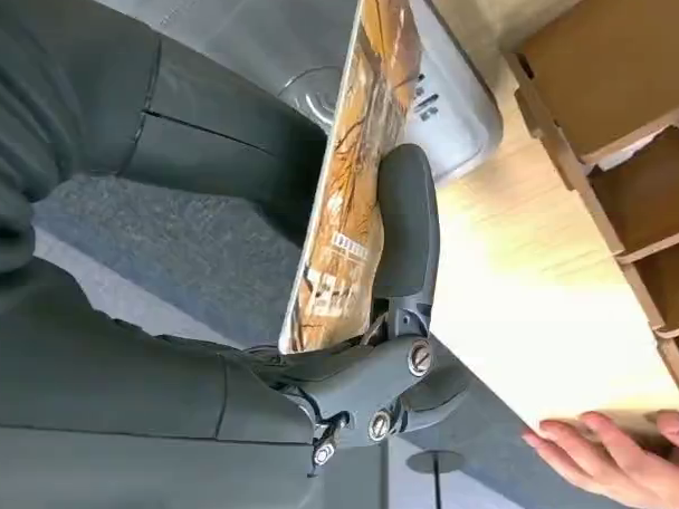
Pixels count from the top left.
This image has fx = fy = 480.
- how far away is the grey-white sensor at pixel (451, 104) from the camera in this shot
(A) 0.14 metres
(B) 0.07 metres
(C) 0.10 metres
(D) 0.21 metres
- A
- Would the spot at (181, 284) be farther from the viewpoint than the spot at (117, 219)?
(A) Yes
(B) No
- A
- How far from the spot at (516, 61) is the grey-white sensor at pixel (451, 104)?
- 0.03 metres
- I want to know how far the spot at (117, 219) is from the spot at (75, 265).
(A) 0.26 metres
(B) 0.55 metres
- A
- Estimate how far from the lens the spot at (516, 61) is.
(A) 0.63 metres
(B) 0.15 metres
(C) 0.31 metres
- B
